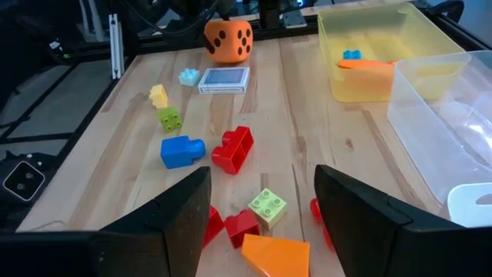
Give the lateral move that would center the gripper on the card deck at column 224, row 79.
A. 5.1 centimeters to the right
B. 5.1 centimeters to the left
B
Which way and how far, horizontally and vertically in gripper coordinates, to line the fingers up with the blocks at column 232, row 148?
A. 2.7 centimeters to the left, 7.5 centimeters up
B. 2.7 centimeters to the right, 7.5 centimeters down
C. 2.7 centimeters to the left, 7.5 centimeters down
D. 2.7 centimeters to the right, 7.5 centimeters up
C
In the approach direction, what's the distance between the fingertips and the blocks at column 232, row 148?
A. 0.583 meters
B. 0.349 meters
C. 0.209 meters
C
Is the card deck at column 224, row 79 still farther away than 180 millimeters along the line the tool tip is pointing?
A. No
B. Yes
B
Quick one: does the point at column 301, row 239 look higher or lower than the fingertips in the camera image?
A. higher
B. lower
B
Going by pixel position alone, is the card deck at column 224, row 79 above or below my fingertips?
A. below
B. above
B
